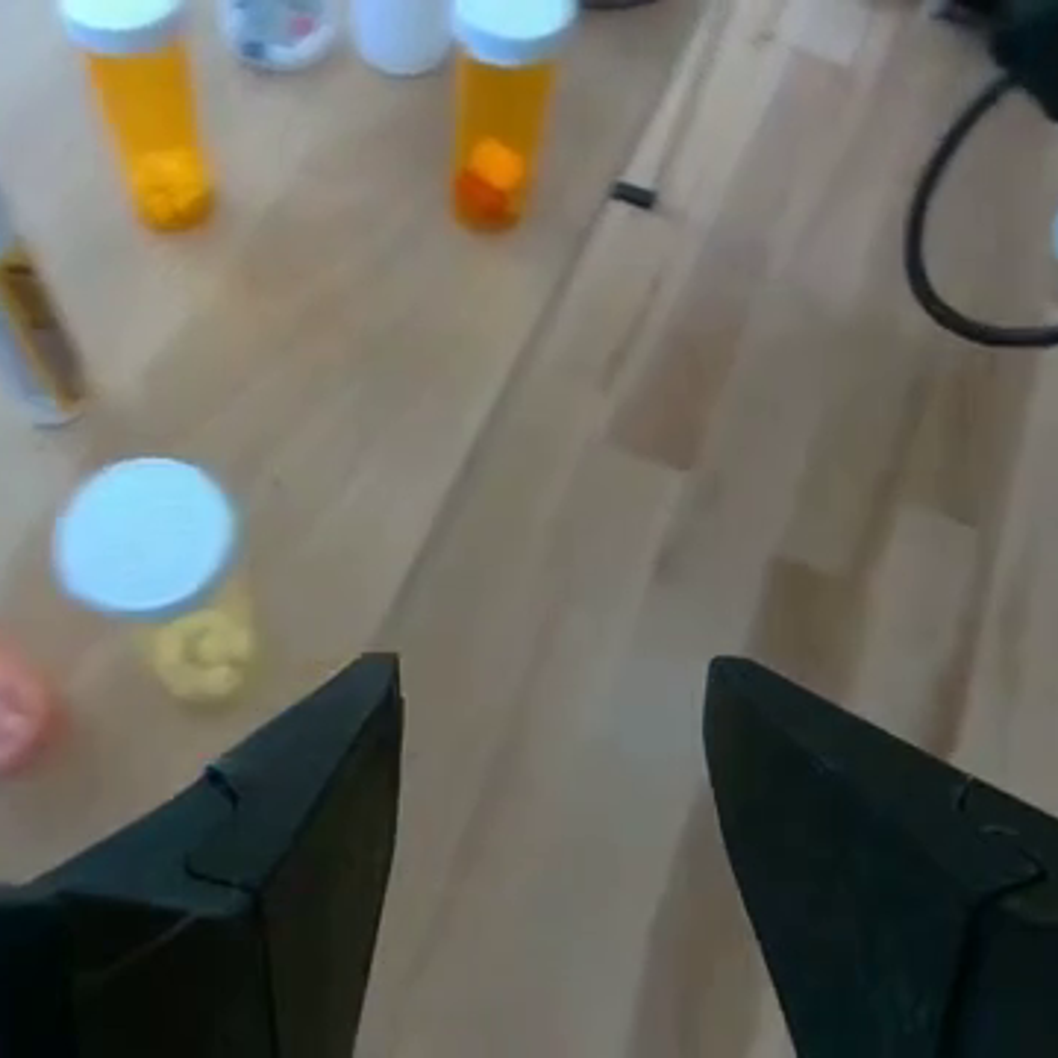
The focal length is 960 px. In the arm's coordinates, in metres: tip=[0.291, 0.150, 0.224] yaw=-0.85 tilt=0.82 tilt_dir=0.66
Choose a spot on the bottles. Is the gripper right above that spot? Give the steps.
Bottles: pixel (151, 559)
Going straight down, the gripper lands at: (471, 915)
Error right in the image ≈ -0.060 m
Error up in the image ≈ 0.030 m
Image right, in the arm's axes = (cos(yaw), sin(yaw)) = (cos(-0.85), sin(-0.85)) = (0.660, -0.751)
Image up, in the arm's axes = (-sin(yaw), cos(yaw)) = (0.751, 0.660)
Move = error right × image right + error up × image up = -0.060 × (0.660, -0.751) + 0.030 × (0.751, 0.660) = (-0.017, 0.065) m
Goal = tip + move = (0.291, 0.150) + (-0.017, 0.065) = (0.274, 0.215) m
Distance to move = √((-0.017)² + 0.065²) = 0.067 m
Lined up (within 0.02 m)? 0.067 ≥ 0.02, so no
